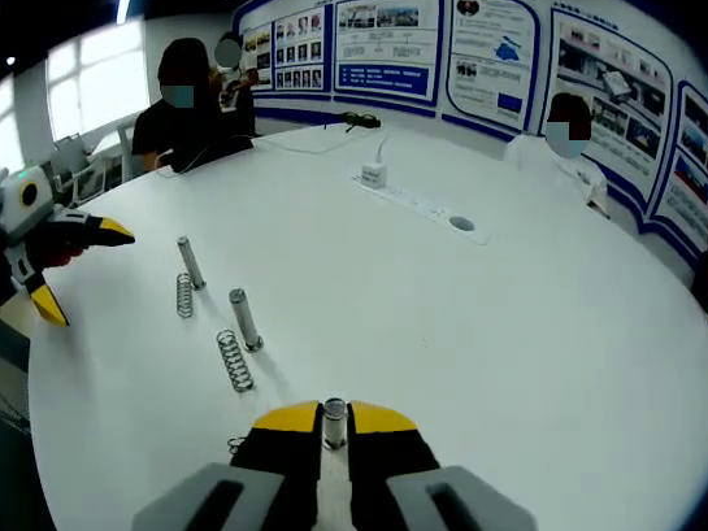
If I'm looking through this camera, how far away is the spot at (195, 338)? Approx. 19.9cm.
Nearer to camera: the spot at (148, 403), or the spot at (194, 233)? The spot at (148, 403).
distance the spot at (195, 338) and the spot at (331, 509) Approx. 17.2cm.
Is the spot at (331, 509) in excess of 30cm from the lens? Reply YES or NO. NO.
how far is the spot at (148, 403) from the spot at (194, 233) in real life Approx. 24.2cm.
What is the distance between the camera and the spot at (389, 68)? Approx. 193.5cm.
In this photo, does the spot at (476, 181) lie less than 110cm from the point the shot was taken from? Reply YES or NO. YES.
